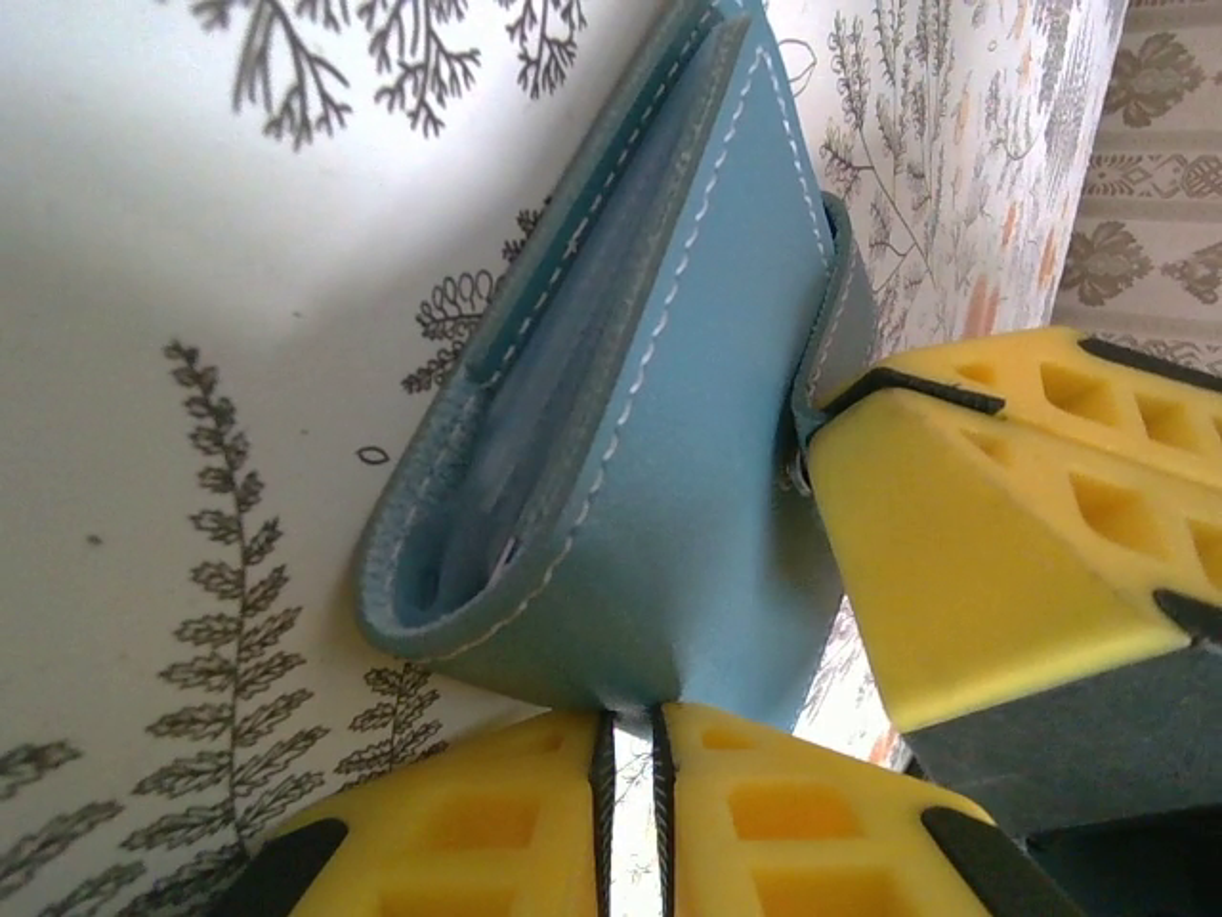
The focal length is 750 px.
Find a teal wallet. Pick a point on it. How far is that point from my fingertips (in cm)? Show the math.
Where the fingertips would meet: pixel (631, 732), depth ≈ 9.4 cm
Teal wallet: pixel (650, 440), depth ≈ 6.9 cm
Ahead = object depth − fingertip depth = 6.9 − 9.4 = -2.5 cm
Right of the fingertips ≈ 0.1 cm
Down from the fingertips ≈ -3.6 cm
Total distance = √(ahead² + right² + down²) = √((-2.5)² + 0.1² + (-3.6)²) = 4.4 cm
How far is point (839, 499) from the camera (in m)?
0.092
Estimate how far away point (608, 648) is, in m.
0.073
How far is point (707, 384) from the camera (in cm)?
7.7
